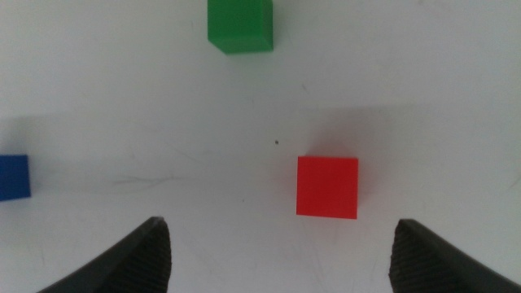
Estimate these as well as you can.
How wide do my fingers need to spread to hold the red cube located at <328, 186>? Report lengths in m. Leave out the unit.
0.050
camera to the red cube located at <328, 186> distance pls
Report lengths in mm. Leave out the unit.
300
